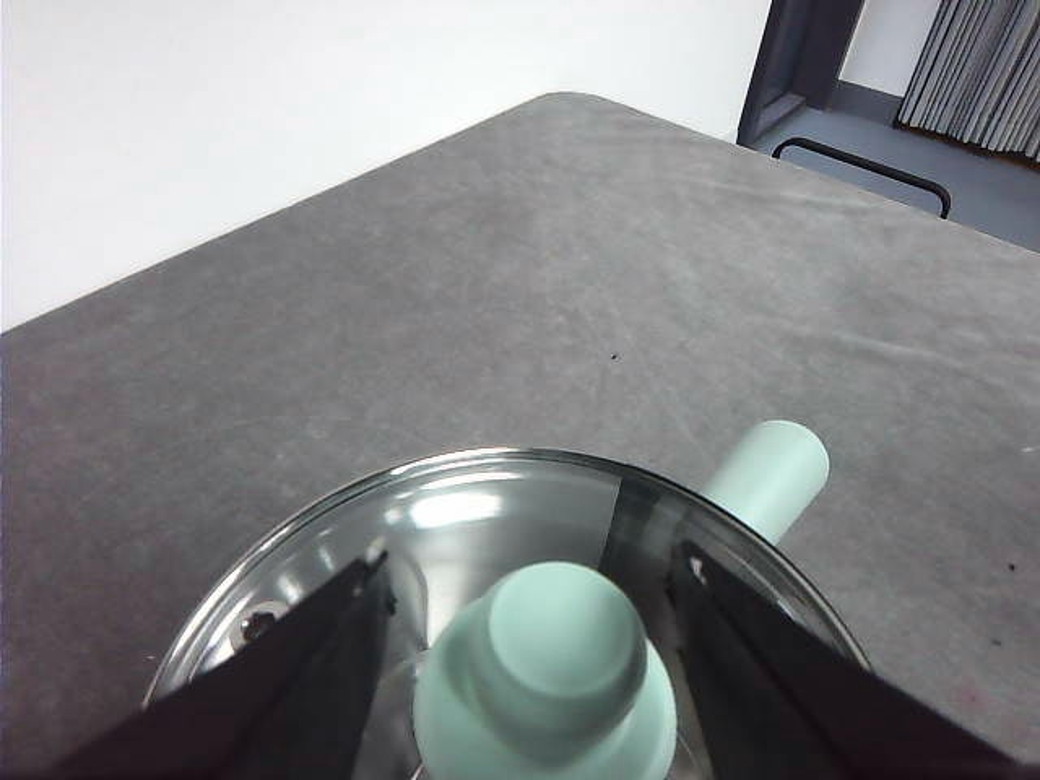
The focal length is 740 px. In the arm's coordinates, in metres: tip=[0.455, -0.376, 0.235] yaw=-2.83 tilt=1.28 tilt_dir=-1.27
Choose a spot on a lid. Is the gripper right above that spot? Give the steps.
Lid: at (460, 519)
Going straight down, the gripper lands at: (536, 602)
Gap right in the picture: about -0.019 m
Gap up in the picture: about 0.068 m
Picture right, in the arm's axes = (cos(yaw), sin(yaw)) = (cos(-2.83), sin(-2.83)) = (-0.952, -0.307)
Picture up, in the arm's axes = (-sin(yaw), cos(yaw)) = (0.307, -0.952)
Move = gap right * picture right + gap up * picture up = -0.019 * (-0.952, -0.307) + 0.068 * (0.307, -0.952) = (0.039, -0.059) m
New position = tip + move = (0.455, -0.376) + (0.039, -0.059) = (0.494, -0.435) m
Length of the move = sqrt(0.039^2 + (-0.059)^2) = 0.071 m
Lined up (within 0.02 m)? 0.071 >= 0.02, so no
